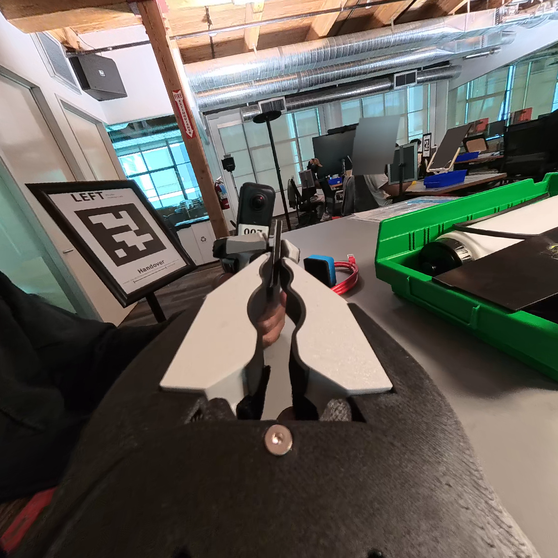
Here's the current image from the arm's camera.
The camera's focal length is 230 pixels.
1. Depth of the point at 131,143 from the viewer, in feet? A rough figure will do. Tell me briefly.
It's 15 feet away.
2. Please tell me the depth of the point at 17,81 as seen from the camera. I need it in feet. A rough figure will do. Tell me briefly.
7 feet or so.
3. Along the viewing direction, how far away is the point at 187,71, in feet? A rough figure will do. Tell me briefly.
12 feet, roughly.
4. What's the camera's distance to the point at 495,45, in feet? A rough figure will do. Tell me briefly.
About 15 feet from the camera.
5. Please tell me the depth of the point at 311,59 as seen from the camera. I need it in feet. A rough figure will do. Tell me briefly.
Somewhere near 13 feet.
